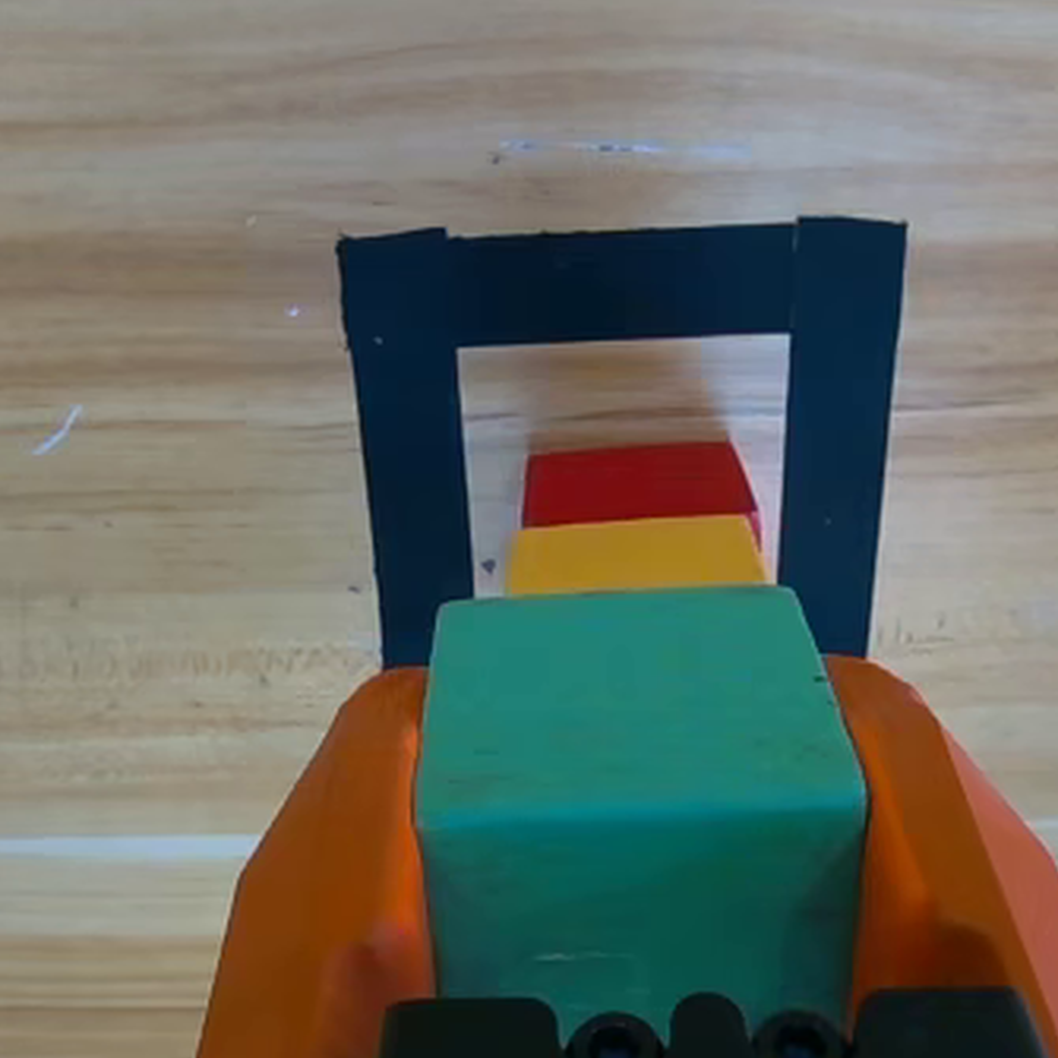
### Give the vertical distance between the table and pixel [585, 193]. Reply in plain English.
Relative to the table, the height of pixel [585, 193] is 0.000m.

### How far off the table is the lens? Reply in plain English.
The camera is 0.233m above the table.

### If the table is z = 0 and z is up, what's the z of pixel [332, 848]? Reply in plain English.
Relative to the table, the height of pixel [332, 848] is 0.145m.

